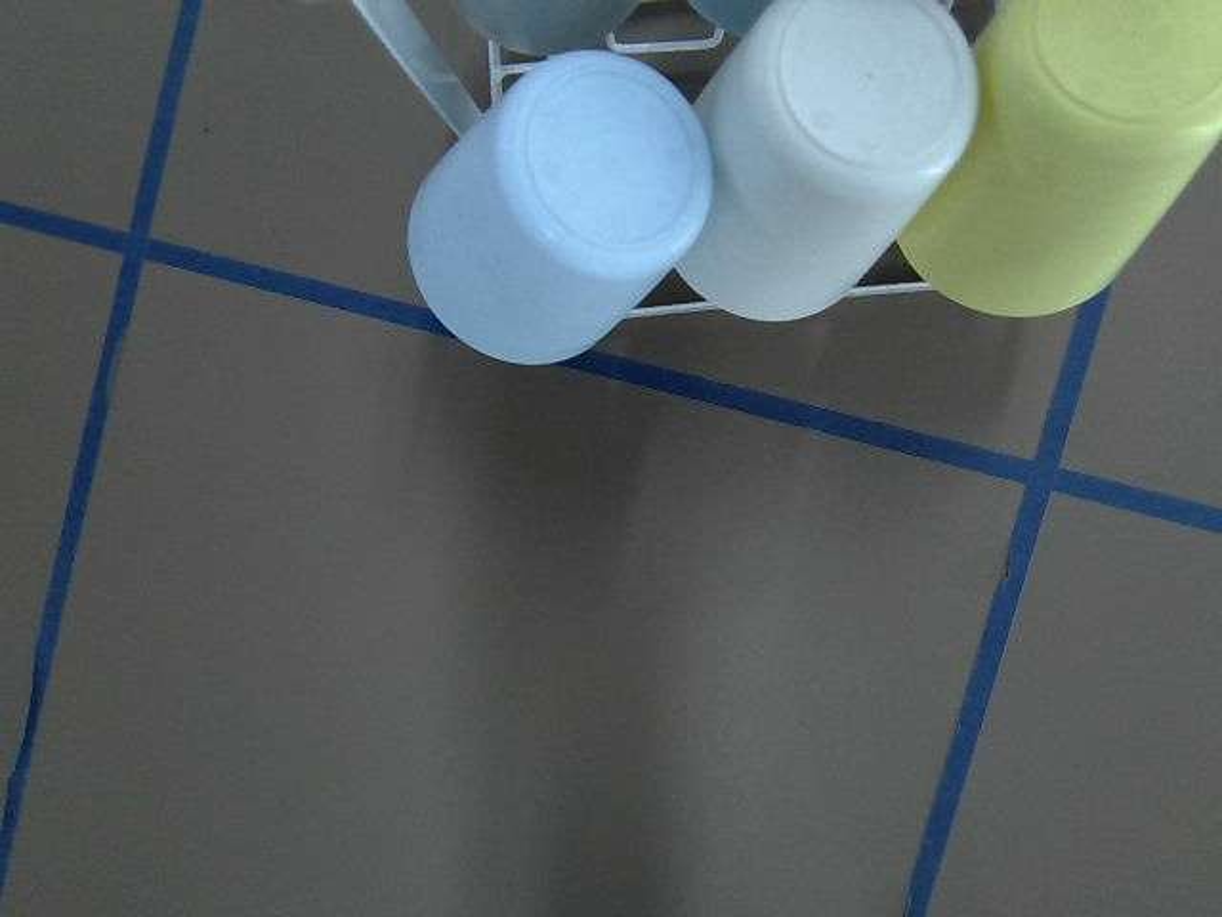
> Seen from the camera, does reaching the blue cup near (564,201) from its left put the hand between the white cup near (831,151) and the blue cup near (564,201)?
No
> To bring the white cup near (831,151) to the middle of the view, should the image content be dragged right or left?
Left
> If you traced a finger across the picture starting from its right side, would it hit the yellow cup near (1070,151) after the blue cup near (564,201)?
No
